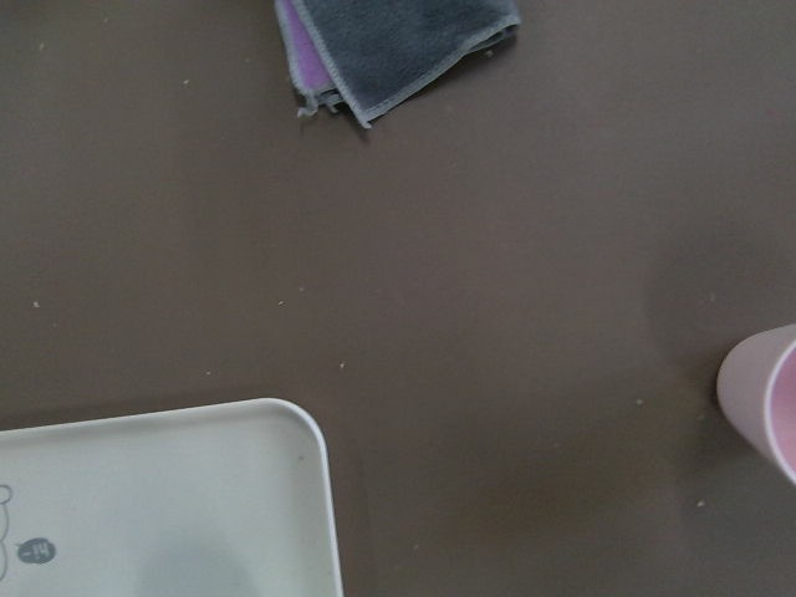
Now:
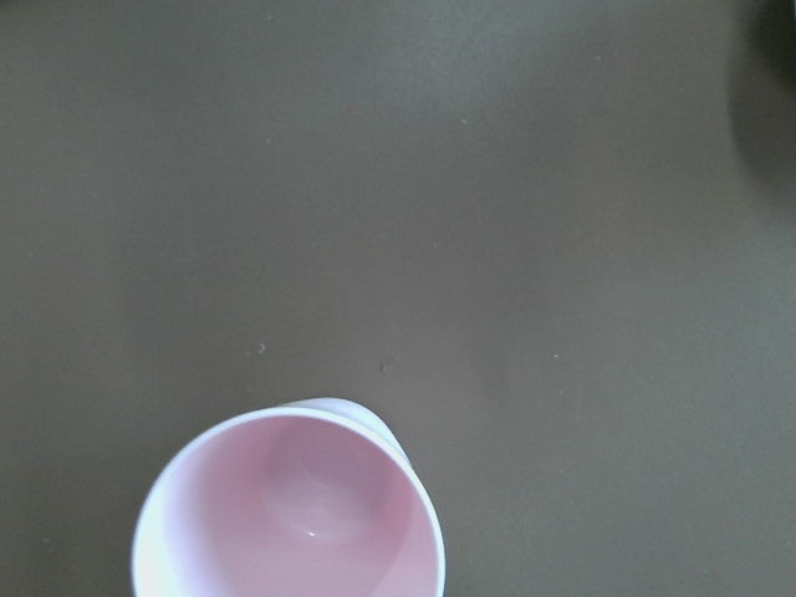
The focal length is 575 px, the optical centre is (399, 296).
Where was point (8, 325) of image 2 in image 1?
[507, 290]
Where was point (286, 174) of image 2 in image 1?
[713, 163]
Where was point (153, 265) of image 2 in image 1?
[614, 239]
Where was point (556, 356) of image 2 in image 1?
out of view
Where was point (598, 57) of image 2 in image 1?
out of view
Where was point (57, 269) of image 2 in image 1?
[541, 247]
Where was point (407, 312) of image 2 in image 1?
out of view
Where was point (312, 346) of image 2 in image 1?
[745, 291]
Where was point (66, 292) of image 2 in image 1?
[549, 264]
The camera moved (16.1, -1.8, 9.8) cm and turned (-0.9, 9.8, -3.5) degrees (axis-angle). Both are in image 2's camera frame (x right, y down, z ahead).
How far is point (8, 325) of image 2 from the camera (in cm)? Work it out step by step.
Match in image 1: (507, 290)
Lens distortion: small
Corrected for the turn = (507, 290) rotated by (0.9, -9.8, 3.5) degrees = (408, 285)
Shift in x = 408 - 8 = 400 px
Pixels from centre = 408 - 399 = 9 px
Depth = (focal length * move right - pixels from centre * move ahead) / shift = (575 * 16.1 - 9 * 9.8) / 400 = (9257.5 - 88.2) / 400 = 9169.3 / 400 = 22.9 cm
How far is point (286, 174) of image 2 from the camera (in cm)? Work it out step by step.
Match in image 1: (713, 163)
Lens distortion: small
Corrected for the turn = (713, 163) rotated by (0.9, -9.8, 3.5) degrees = (603, 179)
Shift in x = 603 - 286 = 317 px
Pixels from centre = 603 - 399 = 204 px
Depth = (focal length * move right - pixels from centre * move ahead) / shift = (575 * 16.1 - 204 * 9.8) / 317 = (9257.5 - 1999.2) / 317 = 7258.3 / 317 = 22.9 cm
